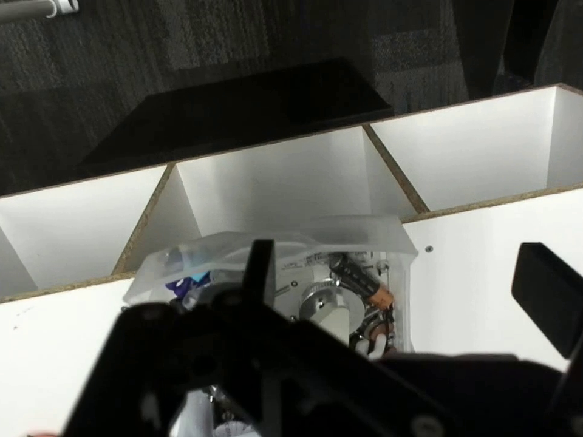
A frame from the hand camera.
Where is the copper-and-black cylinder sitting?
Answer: It is inside the translucent plastic bin, among other small items.
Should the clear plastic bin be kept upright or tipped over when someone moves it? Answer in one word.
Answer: Upright
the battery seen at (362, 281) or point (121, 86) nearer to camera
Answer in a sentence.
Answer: The closer one is the battery seen at (362, 281).
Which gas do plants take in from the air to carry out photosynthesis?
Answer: Carbon dioxide
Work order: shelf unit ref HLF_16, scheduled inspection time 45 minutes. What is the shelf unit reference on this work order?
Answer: HLF_16
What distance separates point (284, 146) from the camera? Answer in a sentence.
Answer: It's roughly 68.3 centimetres from the lens.
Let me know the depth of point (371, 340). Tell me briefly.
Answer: Estimated at 30.8 centimetres.
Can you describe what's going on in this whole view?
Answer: A camera looks down past a dark, blurry gripper at a white shelving unit with open compartments and raw particleboard edges. A translucent bin full of assorted small items sits in front of the middle compartment. Beyond the shelf is a dark patterned carpet with a black flat shape on it.
